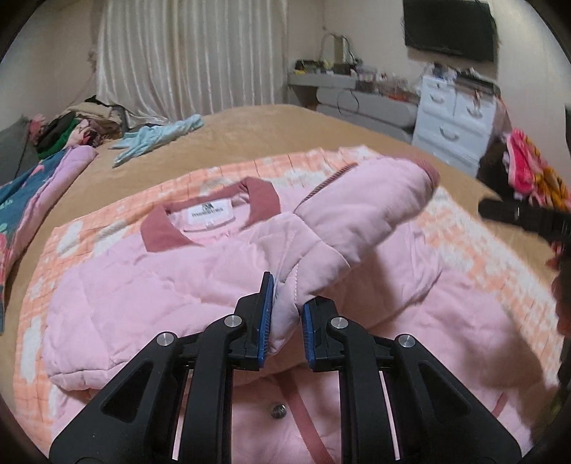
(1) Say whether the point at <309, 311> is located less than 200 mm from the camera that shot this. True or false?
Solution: true
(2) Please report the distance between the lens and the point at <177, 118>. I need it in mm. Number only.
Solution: 2036
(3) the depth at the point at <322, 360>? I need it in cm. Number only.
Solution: 6.3
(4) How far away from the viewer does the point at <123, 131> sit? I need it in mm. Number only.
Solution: 1650
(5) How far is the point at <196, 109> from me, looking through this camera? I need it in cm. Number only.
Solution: 209.3
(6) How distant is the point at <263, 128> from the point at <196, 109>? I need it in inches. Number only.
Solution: 71.5
